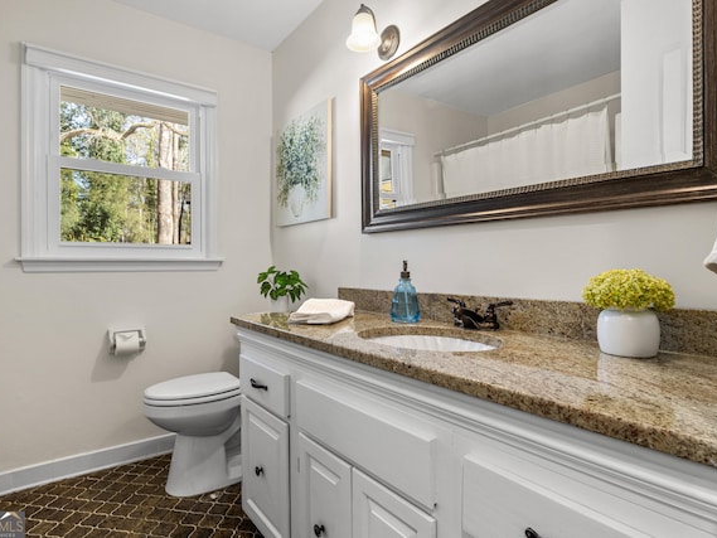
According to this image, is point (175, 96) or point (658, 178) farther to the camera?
point (175, 96)

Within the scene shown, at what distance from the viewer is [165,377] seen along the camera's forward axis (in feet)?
7.62

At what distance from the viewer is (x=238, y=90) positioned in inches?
102

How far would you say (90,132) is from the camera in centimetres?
218

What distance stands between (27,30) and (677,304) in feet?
9.40

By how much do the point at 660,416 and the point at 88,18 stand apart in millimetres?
2842

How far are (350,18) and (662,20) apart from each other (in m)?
1.46

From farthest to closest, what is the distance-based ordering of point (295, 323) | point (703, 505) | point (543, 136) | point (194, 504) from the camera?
point (194, 504) > point (295, 323) > point (543, 136) > point (703, 505)

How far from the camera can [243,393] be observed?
5.50 ft

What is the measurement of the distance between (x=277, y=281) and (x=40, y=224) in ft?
3.96

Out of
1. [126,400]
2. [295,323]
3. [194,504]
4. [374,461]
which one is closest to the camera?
[374,461]

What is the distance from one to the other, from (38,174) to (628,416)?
8.27 ft

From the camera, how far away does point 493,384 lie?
70 centimetres

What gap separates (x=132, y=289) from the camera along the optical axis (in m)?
2.23

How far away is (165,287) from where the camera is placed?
233 cm

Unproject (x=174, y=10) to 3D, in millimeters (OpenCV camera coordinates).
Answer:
(-1037, -1453, 2247)

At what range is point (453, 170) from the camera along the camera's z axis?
1.51m

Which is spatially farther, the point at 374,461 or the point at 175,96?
the point at 175,96

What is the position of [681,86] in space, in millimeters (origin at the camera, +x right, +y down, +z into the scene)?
(750, -426, 963)

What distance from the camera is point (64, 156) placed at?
6.83ft

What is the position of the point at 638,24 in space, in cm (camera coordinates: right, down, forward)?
(70, -62, 104)

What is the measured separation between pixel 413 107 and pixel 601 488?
1.45 m
